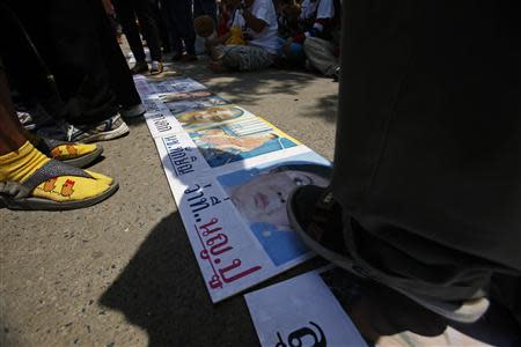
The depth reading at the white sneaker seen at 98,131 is 3.9 feet.
